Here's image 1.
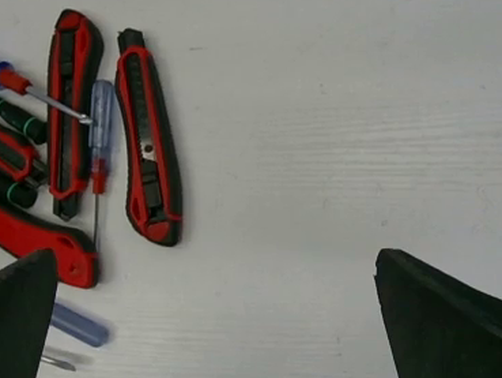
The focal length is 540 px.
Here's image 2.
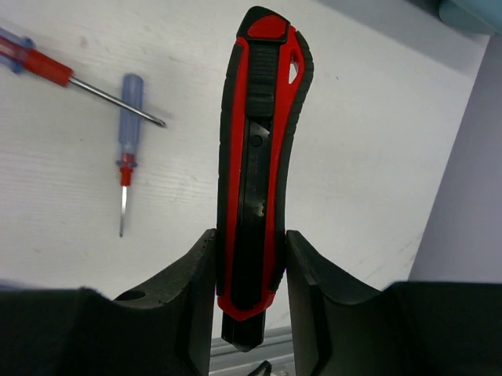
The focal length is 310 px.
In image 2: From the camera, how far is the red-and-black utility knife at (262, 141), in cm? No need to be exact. 12 cm
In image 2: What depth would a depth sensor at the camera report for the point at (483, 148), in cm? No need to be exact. 43 cm
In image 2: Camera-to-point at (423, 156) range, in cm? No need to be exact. 41 cm
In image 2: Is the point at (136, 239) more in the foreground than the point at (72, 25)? no
